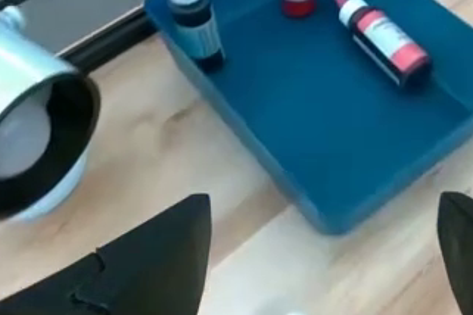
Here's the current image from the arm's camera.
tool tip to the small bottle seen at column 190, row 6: 30.0 centimetres.
